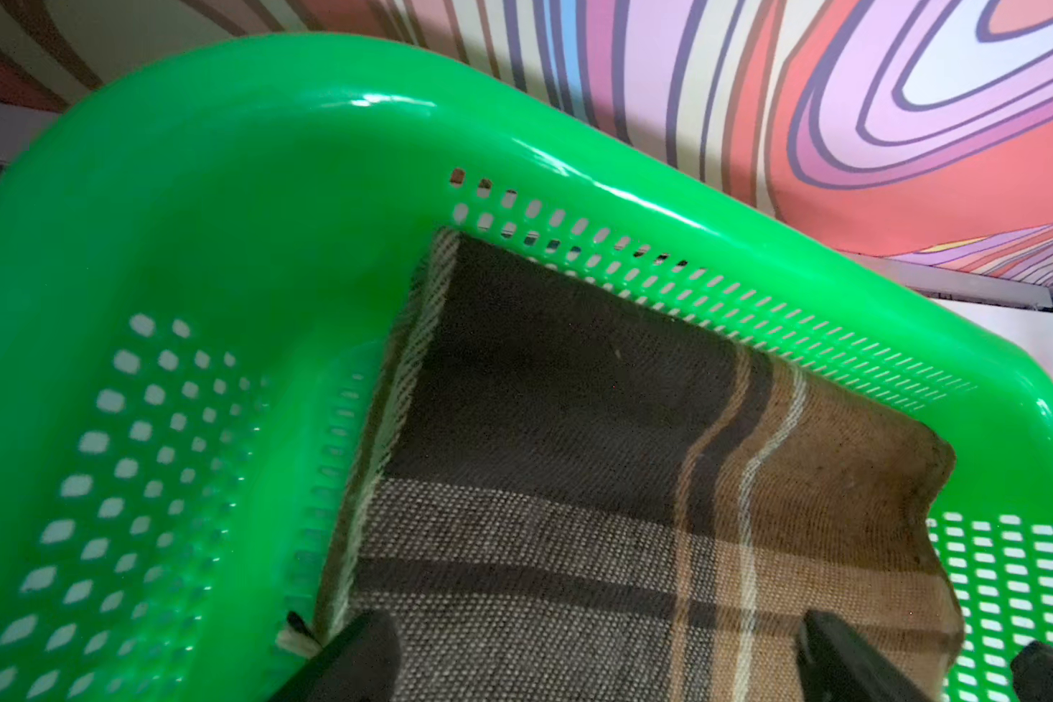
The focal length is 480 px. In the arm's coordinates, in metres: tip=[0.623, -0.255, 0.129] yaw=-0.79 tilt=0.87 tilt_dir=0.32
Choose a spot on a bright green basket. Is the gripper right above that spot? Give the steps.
Bright green basket: pixel (144, 346)
Going straight down, the gripper lands at: (500, 597)
Gap right in the picture ~ -0.086 m
Gap up in the picture ~ 0.053 m
Picture right, in the arm's axes = (cos(yaw), sin(yaw)) = (cos(-0.79), sin(-0.79)) = (0.704, -0.710)
Picture up, in the arm's axes = (-sin(yaw), cos(yaw)) = (0.710, 0.704)
Move = gap right * picture right + gap up * picture up = -0.086 * (0.704, -0.710) + 0.053 * (0.710, 0.704) = (-0.023, 0.098) m
Goal = tip + move = (0.623, -0.255) + (-0.023, 0.098) = (0.600, -0.157) m
Distance to move = sqrt((-0.023)**2 + 0.098**2) = 0.101 m
Lined up (within 0.02 m)? 0.101 >= 0.02, so no
